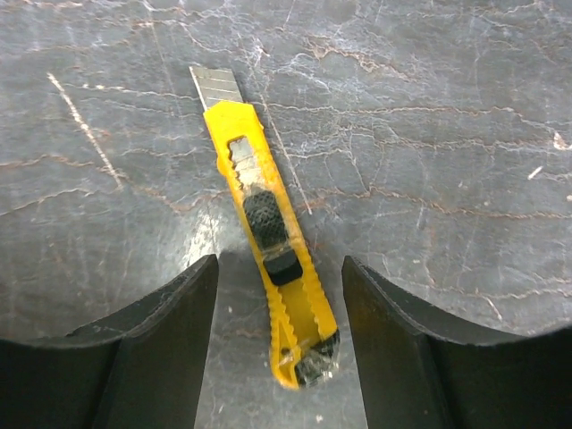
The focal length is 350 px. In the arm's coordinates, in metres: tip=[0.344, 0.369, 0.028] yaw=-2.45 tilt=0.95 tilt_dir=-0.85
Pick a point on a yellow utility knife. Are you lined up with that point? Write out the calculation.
Yellow utility knife: pixel (305, 346)
Where the gripper would land if lowered vertically: (279, 264)
Error right in the picture ≈ 0.010 m
Error up in the picture ≈ -0.035 m
Picture right, in the arm's axes = (cos(yaw), sin(yaw)) = (cos(-2.45), sin(-2.45)) = (-0.770, -0.638)
Picture up, in the arm's axes = (-sin(yaw), cos(yaw)) = (0.638, -0.770)
Move = error right × picture right + error up × picture up = 0.010 × (-0.770, -0.638) + (-0.035) × (0.638, -0.770) = (-0.030, 0.021) m
Goal = tip + move = (0.344, 0.369) + (-0.030, 0.021) = (0.314, 0.390) m
Length of the move = √((-0.030)² + 0.021²) = 0.037 m
Lined up (within 0.02 m)? 0.037 ≥ 0.02, so no
